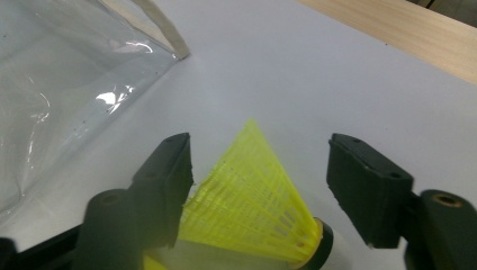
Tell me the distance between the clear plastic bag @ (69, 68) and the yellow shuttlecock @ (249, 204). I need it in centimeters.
Approx. 16.8 cm
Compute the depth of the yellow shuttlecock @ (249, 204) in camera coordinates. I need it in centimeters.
Approx. 13.3 cm
